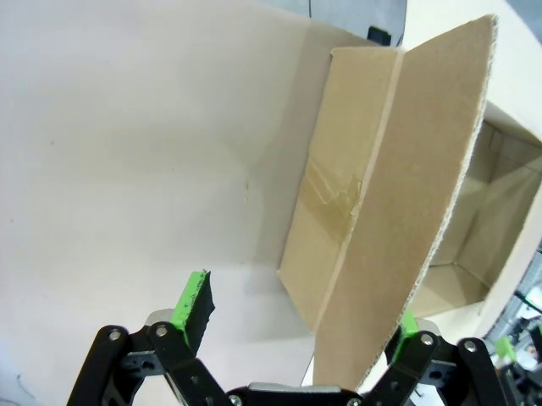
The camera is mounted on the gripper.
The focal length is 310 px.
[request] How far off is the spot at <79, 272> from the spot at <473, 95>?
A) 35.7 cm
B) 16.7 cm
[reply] A)
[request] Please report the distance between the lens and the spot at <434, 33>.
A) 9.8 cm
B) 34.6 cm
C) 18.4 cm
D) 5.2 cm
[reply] C)
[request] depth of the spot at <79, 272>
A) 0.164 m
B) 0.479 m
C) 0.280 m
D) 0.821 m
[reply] C)
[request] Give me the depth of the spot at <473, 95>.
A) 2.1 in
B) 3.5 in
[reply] B)
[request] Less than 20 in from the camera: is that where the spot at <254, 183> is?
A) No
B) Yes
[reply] B)
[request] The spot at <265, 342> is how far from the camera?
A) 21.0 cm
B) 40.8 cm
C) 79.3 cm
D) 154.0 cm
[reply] B)
